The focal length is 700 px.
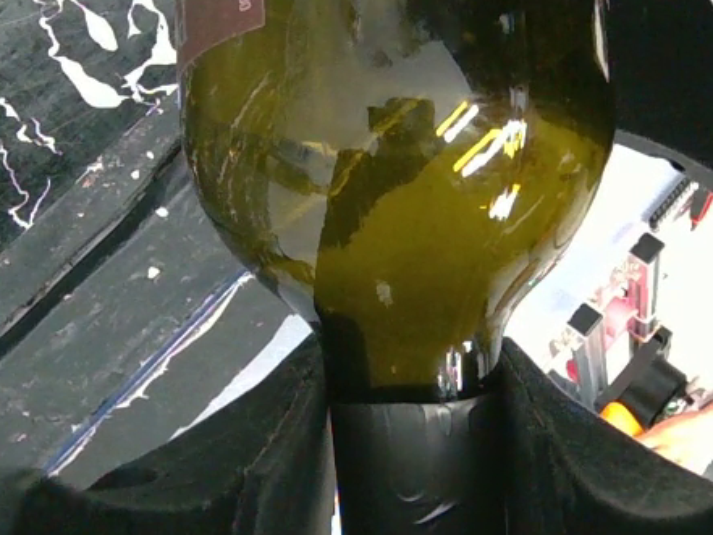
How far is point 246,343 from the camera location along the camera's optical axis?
373mm

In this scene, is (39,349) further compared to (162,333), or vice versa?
(162,333)

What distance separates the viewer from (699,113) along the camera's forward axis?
14.6 cm

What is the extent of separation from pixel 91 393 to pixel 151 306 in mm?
48

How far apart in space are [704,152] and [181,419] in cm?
30.1

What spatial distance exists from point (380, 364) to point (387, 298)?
0.039 feet

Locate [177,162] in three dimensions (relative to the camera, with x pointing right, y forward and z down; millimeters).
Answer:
(-72, 291, -43)

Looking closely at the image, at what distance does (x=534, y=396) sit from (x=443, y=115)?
4.2cm

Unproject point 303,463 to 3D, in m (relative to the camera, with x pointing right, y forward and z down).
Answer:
(-0.006, 0.088, 0.024)

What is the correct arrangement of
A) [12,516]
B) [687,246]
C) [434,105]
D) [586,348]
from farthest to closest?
[687,246], [586,348], [434,105], [12,516]

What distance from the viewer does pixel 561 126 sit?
0.318 feet

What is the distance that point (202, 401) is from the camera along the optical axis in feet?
1.235

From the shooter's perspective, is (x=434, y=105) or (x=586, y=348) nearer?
(x=434, y=105)

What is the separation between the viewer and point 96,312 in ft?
0.985

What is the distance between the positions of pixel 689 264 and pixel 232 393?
2.291 ft

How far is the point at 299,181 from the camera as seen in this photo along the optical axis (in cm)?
9.7

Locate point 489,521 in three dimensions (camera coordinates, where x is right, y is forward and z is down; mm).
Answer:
(20, 106, 39)

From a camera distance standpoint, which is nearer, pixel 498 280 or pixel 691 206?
pixel 498 280

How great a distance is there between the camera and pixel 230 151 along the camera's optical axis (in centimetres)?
10.0

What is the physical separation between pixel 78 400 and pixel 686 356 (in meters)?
0.938

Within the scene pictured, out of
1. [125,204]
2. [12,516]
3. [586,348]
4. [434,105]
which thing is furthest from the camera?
[586,348]

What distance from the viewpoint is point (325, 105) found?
0.094 meters

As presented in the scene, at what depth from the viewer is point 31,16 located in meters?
0.213
